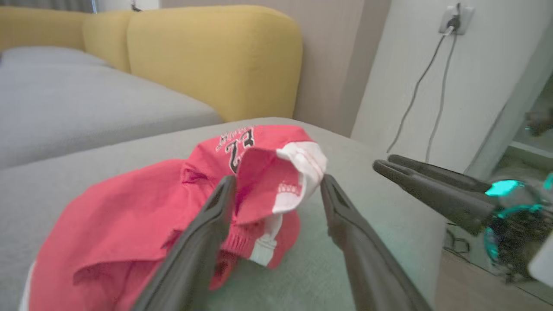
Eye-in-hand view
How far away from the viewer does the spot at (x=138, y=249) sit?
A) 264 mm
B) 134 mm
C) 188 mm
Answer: B)
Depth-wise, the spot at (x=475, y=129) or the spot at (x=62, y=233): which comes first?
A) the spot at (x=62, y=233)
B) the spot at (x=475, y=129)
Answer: A)
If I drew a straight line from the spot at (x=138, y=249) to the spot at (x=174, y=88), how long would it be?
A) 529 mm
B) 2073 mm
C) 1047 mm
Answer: C)
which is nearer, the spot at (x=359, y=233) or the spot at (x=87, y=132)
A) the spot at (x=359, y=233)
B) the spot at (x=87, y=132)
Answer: A)
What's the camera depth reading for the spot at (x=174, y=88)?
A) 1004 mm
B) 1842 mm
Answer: A)
